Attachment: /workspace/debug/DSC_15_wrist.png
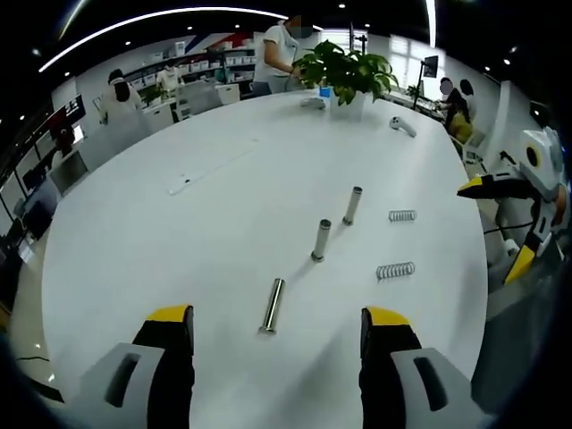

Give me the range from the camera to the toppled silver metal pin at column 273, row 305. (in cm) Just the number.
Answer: 17.4
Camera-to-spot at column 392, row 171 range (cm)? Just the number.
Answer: 36.2
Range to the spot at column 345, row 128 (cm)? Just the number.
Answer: 55.1
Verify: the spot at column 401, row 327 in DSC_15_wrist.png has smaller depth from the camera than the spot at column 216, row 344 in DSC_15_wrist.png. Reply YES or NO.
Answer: YES
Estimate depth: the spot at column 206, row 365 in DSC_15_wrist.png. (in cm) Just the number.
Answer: 13.2
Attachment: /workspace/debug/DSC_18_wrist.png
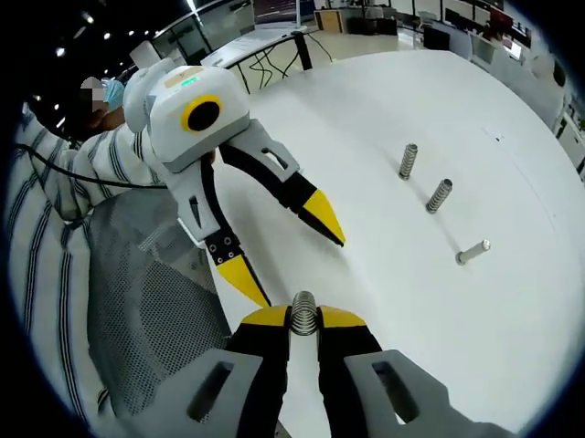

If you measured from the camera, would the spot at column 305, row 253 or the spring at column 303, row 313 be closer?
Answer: spring at column 303, row 313
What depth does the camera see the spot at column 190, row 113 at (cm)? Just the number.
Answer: 8.4
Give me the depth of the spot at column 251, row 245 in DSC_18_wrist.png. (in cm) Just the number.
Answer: 24.7
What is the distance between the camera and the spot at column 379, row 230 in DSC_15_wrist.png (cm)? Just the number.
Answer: 24.6
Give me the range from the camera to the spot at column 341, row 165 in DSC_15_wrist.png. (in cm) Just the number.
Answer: 36.8
